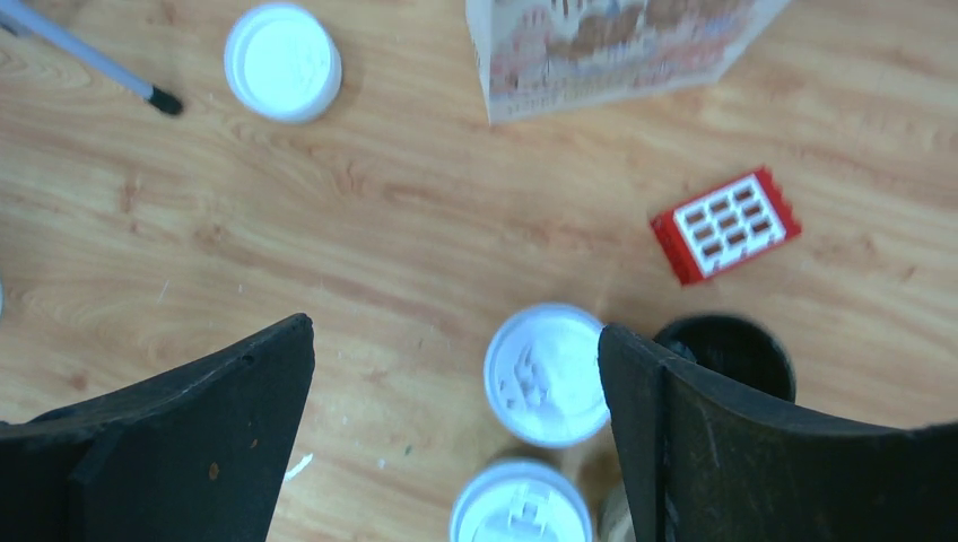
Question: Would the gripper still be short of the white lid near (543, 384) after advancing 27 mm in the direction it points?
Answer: Yes

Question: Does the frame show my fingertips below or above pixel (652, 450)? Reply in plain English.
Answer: In the frame, the fingertips are above pixel (652, 450).

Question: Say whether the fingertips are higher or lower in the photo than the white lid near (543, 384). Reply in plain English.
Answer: In the photo, the fingertips appear higher than the white lid near (543, 384).

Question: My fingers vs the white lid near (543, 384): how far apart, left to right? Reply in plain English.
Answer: The lateral shift required before the jaws line up with the white lid near (543, 384) is 50 mm to the right.

